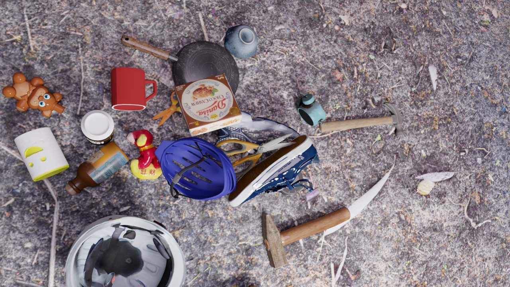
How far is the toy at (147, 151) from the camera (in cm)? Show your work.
Opposite edges: (137, 130), (148, 179)
Physical size across the view: about 13.3 cm
Size in pixels = sqrt((148 - 137)^2 + (179 - 130)^2) = 50 px
Focal length: about 370 px
Distance from the camera = focal length * physical size / size in pixels = 370 * 13.3 / 50 = 98.4 cm
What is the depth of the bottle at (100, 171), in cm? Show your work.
Opposite edges: (67, 191), (121, 149)
Physical size across the view: about 17.1 cm
Size in pixels = sqrt((121 - 67)^2 + (191 - 149)^2) = 68 px
Distance from the camera = focal length * physical size / size in pixels = 370 * 17.1 / 68 = 93.0 cm
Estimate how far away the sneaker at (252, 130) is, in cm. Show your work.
Opposite edges: (219, 129), (299, 135)
Physical size across the view: about 23.7 cm
Size in pixels = sqrt((299 - 219)^2 + (135 - 129)^2) = 80 px
Distance from the camera = focal length * physical size / size in pixels = 370 * 23.7 / 80 = 109.6 cm
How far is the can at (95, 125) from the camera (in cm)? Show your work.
Opposite edges: (97, 110), (98, 145)
Physical size across the view: about 8.7 cm
Size in pixels = sqrt((98 - 97)^2 + (145 - 110)^2) = 35 px
Distance from the camera = focal length * physical size / size in pixels = 370 * 8.7 / 35 = 92.0 cm
